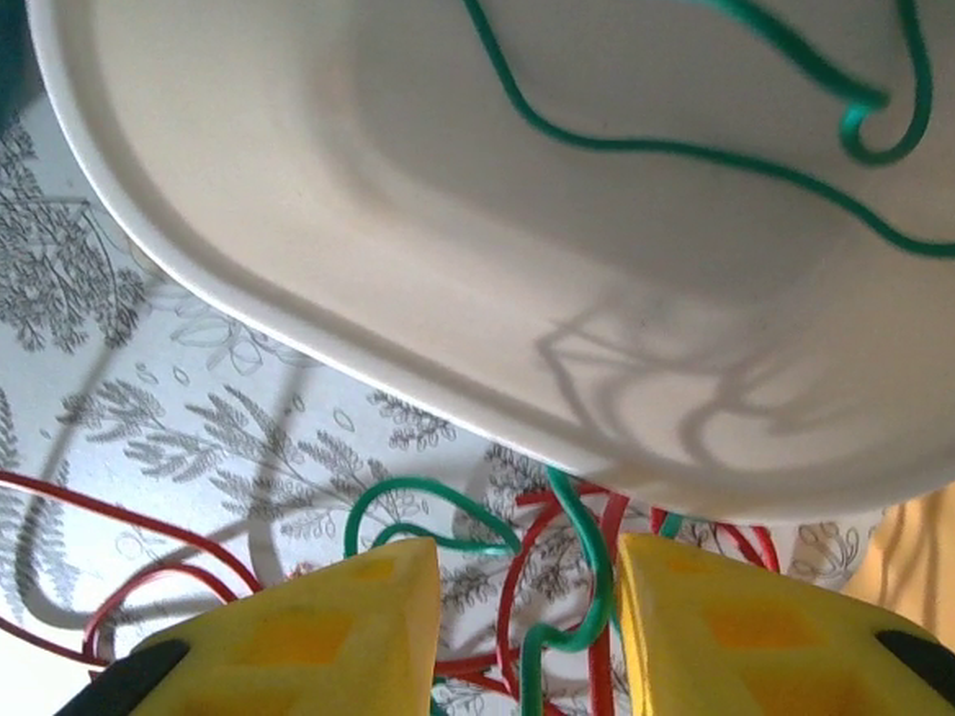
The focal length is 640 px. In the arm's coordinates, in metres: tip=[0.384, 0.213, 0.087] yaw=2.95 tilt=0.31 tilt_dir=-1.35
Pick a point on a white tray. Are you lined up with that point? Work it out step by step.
White tray: at (681, 331)
Where the gripper would land: (559, 421)
Gap right in the image ≈ 0.030 m
Gap up in the image ≈ 0.024 m
Image right, in the arm's axes = (cos(yaw), sin(yaw)) = (cos(2.95), sin(2.95)) = (-0.982, 0.190)
Image up, in the arm's axes = (-sin(yaw), cos(yaw)) = (-0.190, -0.982)
Move = gap right × image right + gap up × image up = 0.030 × (-0.982, 0.190) + 0.024 × (-0.190, -0.982) = (-0.034, -0.018) m
New position = tip + move = (0.384, 0.213) + (-0.034, -0.018) = (0.350, 0.195) m
Length of the move = √((-0.034)² + (-0.018)²) = 0.038 m
Lined up (within 0.02 m)? 0.038 ≥ 0.02, so no
